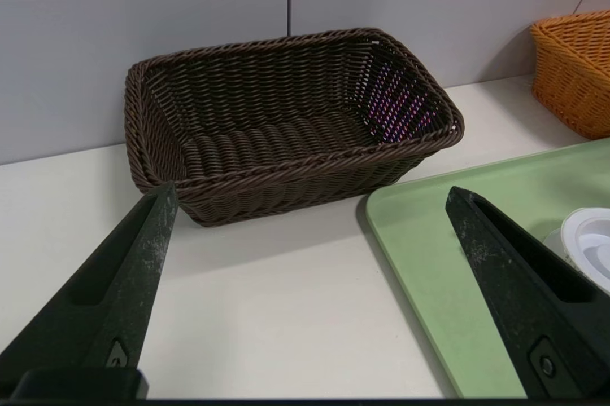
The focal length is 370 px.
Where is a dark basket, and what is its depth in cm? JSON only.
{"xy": [284, 123], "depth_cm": 46.5}
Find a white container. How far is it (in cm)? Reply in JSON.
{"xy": [598, 241], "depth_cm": 34.4}
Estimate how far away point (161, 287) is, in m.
0.337
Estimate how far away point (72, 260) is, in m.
0.356
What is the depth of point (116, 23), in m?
0.362
